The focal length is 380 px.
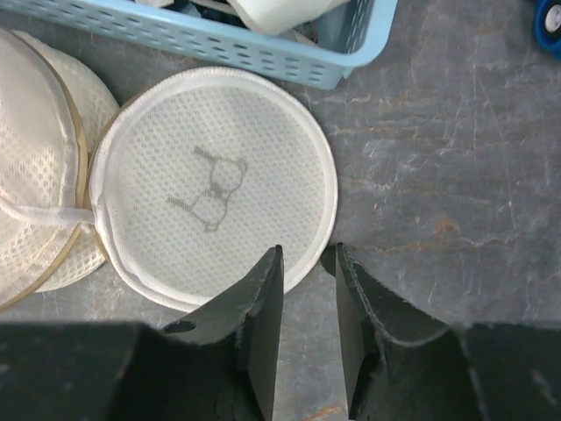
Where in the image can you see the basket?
(207, 39)

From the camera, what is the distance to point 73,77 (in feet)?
0.787

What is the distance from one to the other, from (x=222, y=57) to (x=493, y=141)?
0.662 ft

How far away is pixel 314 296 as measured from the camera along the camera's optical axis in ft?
0.900

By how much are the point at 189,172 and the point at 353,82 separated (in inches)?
5.14

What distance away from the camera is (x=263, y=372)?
9.0 centimetres

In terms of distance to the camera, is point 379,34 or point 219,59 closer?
point 379,34

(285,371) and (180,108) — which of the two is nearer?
(180,108)

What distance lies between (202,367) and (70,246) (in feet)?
0.741

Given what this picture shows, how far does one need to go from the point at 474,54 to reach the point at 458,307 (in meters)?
0.188

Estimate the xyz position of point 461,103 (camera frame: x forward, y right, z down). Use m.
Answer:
(0.268, 0.134, -0.079)

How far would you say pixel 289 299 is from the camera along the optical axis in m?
0.275

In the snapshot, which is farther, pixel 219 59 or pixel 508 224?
pixel 508 224

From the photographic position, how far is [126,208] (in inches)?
9.99

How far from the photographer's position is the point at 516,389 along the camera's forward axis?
0.095 ft

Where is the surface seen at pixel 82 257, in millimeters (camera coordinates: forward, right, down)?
(258, -128, 31)

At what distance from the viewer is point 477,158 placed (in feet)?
0.884

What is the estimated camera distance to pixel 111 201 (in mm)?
247
